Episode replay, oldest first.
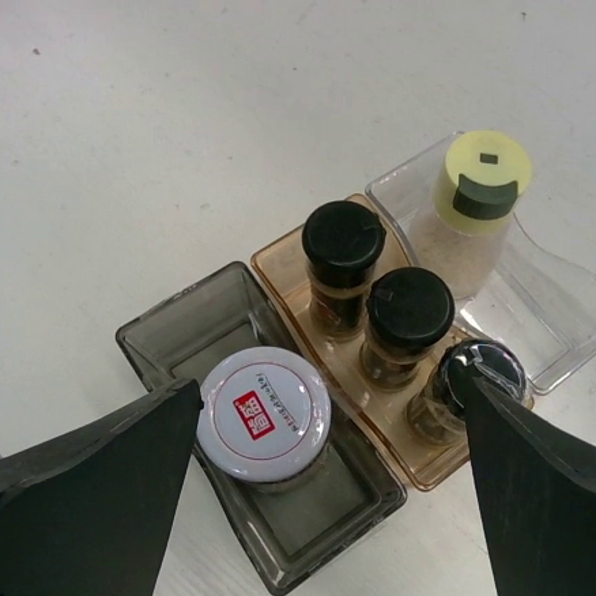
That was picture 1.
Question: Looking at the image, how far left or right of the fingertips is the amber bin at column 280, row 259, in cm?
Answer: Left: 3.8 cm

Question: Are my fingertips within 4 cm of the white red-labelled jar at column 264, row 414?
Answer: No

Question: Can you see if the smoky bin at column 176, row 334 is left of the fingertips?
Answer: Yes

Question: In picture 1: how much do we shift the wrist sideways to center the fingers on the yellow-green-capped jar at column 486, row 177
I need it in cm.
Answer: Right: 7.4 cm

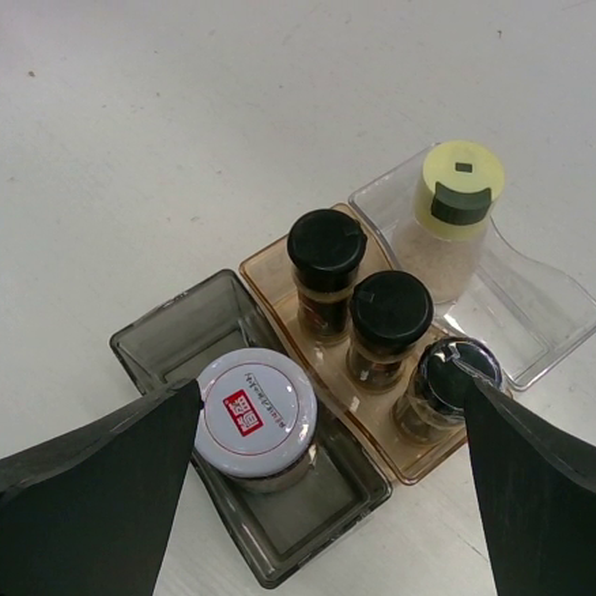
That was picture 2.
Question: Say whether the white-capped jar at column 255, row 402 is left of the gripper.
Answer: Yes

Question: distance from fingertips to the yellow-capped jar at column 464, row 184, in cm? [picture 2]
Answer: 18.5 cm

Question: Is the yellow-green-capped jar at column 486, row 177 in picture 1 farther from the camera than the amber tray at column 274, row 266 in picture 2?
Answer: No

